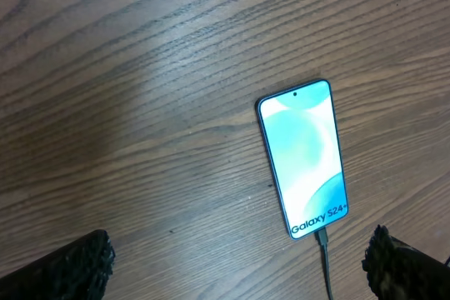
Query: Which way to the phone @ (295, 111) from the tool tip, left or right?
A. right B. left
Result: A
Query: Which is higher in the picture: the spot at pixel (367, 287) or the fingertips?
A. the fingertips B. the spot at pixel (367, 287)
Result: A
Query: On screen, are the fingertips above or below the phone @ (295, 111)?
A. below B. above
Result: A
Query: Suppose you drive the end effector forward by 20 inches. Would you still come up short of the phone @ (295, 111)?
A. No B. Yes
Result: A
